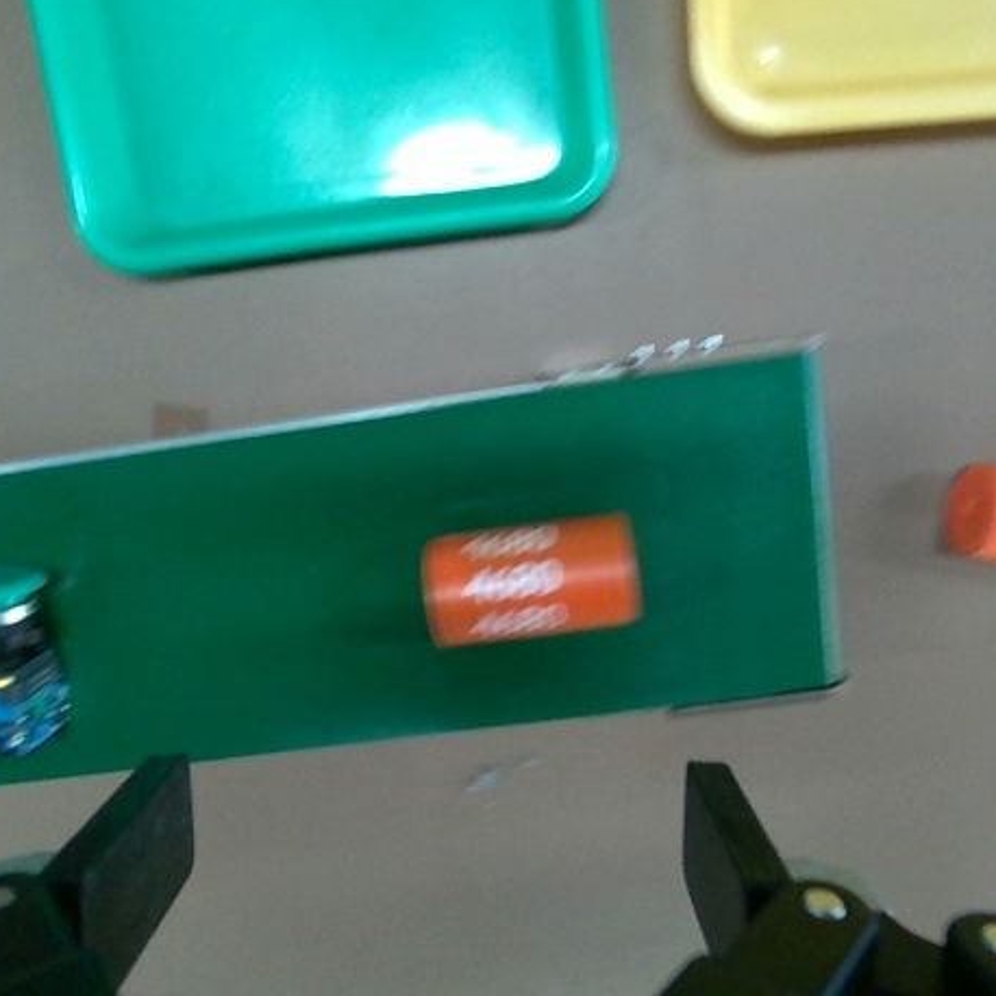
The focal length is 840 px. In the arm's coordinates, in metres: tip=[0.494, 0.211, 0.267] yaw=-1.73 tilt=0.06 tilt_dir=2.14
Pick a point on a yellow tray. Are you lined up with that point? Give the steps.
Yellow tray: at (934, 40)
Where the gripper would land: (488, 569)
Gap right in the image ~ 0.203 m
Gap up in the image ~ 0.221 m
Image right, in the arm's axes = (cos(yaw), sin(yaw)) = (cos(-1.73), sin(-1.73)) = (-0.159, -0.987)
Image up, in the arm's axes = (-sin(yaw), cos(yaw)) = (0.987, -0.159)
Move = gap right * image right + gap up * image up = 0.203 * (-0.159, -0.987) + 0.221 * (0.987, -0.159) = (0.186, -0.236) m
Goal = tip + move = (0.494, 0.211) + (0.186, -0.236) = (0.680, -0.025) m
Distance to move = sqrt(0.186**2 + (-0.236)**2) = 0.300 m
Lined up (within 0.02 m)? 0.300 >= 0.02, so no
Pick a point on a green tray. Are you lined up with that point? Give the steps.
Green tray: at (322, 105)
Where the gripper would land: (488, 569)
Gap right in the image ~ -0.082 m
Gap up in the image ~ 0.199 m
Image right, in the arm's axes = (cos(yaw), sin(yaw)) = (cos(-1.73), sin(-1.73)) = (-0.159, -0.987)
Image up, in the arm's axes = (-sin(yaw), cos(yaw)) = (0.987, -0.159)
Move = gap right * image right + gap up * image up = -0.082 * (-0.159, -0.987) + 0.199 * (0.987, -0.159) = (0.209, 0.049) m
Goal = tip + move = (0.494, 0.211) + (0.209, 0.049) = (0.703, 0.260) m
Distance to move = sqrt(0.209**2 + 0.049**2) = 0.215 m
Lined up (within 0.02 m)? 0.215 >= 0.02, so no
